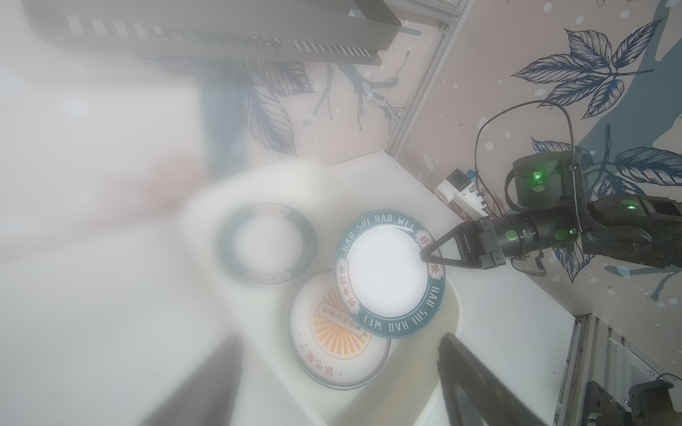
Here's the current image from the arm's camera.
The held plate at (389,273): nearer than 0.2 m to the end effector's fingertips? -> no
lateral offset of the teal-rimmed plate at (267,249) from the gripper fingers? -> left by 0.136 m
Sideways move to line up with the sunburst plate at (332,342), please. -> left by 0.008 m
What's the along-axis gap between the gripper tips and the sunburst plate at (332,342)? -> 0.197 m
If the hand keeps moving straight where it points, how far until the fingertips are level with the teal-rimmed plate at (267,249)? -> 0.325 m
